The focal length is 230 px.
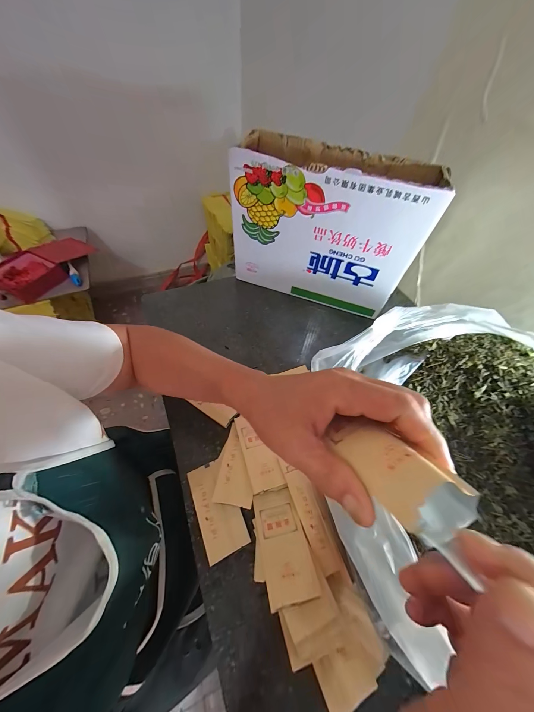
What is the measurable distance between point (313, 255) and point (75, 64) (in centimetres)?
49.7

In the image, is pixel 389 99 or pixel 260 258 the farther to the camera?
pixel 389 99

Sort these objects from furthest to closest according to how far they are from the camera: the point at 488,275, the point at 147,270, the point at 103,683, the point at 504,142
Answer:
the point at 147,270 → the point at 488,275 → the point at 504,142 → the point at 103,683

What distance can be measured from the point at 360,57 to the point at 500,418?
2.242 ft

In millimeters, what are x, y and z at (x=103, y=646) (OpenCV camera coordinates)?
(-133, 236, 191)

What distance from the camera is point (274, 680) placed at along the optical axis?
232 mm

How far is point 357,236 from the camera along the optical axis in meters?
0.41

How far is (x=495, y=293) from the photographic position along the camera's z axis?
1.425 feet

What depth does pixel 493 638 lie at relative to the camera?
8.1cm

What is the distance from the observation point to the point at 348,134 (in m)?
0.63

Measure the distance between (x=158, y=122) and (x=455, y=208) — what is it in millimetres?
799

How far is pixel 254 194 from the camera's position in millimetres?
417

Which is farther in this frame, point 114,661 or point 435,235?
point 435,235

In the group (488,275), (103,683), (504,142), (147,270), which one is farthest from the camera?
(147,270)

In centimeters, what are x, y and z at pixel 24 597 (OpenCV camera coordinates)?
(-15.6, 15.6, 15.1)

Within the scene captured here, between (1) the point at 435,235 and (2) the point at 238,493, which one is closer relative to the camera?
(2) the point at 238,493

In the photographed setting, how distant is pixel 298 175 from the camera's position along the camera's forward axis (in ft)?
1.20

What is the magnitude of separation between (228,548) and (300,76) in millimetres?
725

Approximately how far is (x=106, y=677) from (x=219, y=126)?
1.01 meters

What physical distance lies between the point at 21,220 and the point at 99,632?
5.234ft

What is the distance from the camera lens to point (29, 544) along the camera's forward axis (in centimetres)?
16.6

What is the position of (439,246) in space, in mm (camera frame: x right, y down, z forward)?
(361, -229, 491)

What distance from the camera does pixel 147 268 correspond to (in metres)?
1.60
